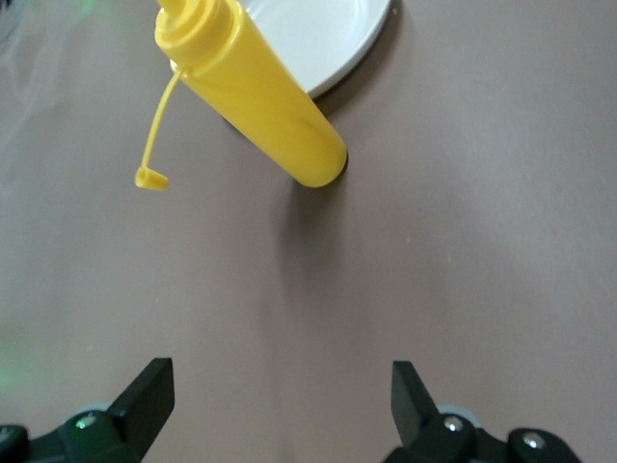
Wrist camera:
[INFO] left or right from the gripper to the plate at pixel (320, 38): Right.
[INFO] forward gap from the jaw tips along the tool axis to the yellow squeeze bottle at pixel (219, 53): 2.4 cm.
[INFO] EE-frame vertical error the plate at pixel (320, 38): Up: 21.5 cm.
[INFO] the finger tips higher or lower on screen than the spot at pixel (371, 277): Lower.
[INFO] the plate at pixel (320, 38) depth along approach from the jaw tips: 19.8 cm.
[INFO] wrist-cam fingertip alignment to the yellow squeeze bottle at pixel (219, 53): Left: 3.1 cm / up: 14.1 cm.
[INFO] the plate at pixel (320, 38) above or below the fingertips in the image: Above.
